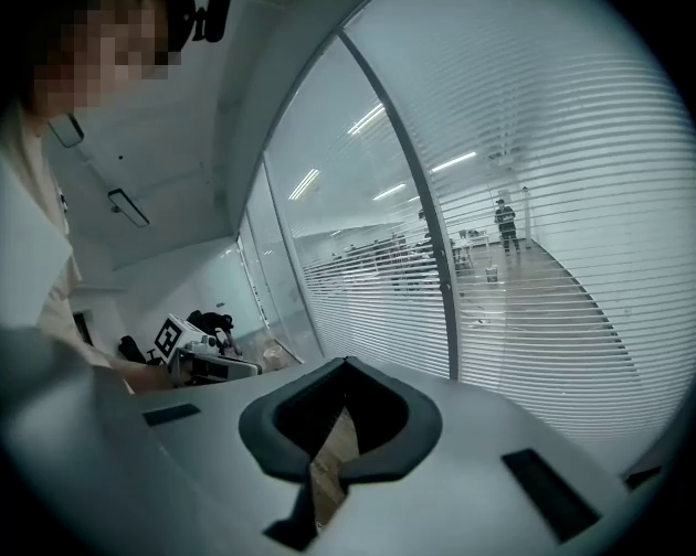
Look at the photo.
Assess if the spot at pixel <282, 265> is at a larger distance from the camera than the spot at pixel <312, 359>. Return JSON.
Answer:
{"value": false}
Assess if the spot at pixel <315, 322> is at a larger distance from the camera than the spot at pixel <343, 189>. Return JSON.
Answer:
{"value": true}
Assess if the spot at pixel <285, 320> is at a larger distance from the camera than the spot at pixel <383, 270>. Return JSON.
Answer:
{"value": true}
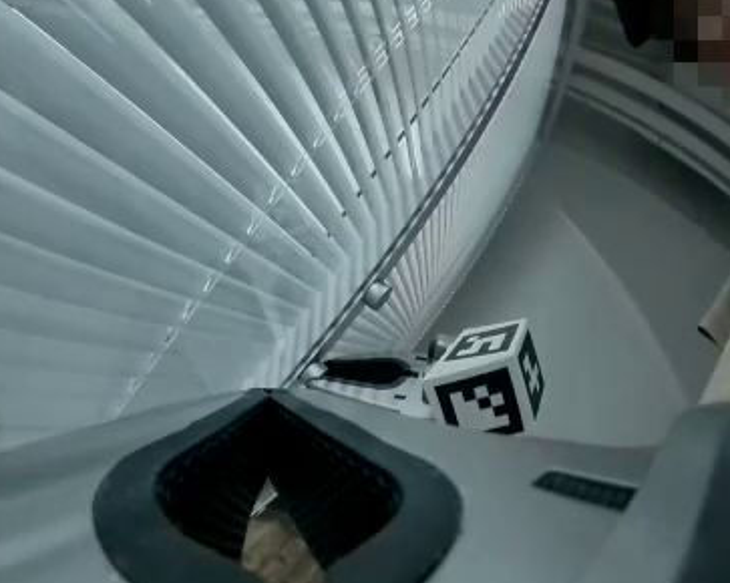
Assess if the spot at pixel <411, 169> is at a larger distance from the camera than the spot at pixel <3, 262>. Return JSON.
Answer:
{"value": true}
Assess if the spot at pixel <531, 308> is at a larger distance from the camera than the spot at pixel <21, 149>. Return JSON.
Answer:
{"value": true}
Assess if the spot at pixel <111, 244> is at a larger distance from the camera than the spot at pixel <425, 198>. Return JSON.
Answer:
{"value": false}
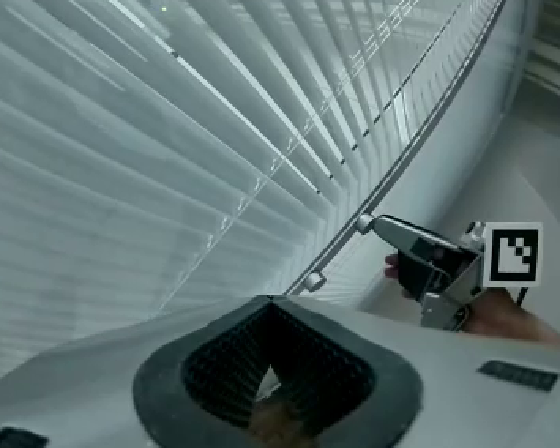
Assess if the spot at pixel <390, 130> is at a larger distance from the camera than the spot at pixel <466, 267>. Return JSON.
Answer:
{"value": true}
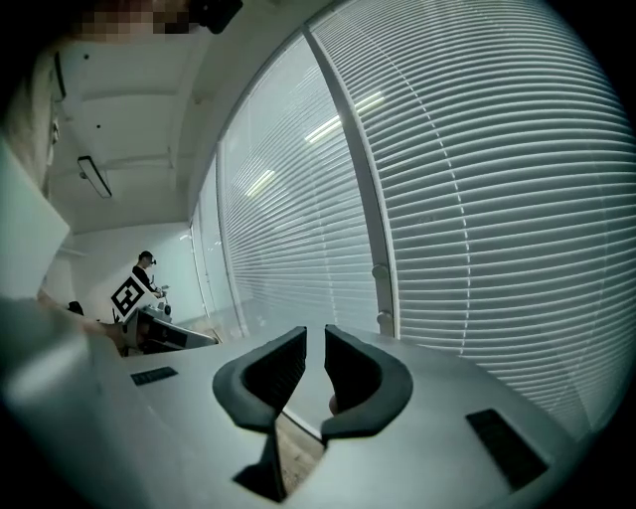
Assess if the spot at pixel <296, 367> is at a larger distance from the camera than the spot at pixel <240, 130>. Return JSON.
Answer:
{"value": false}
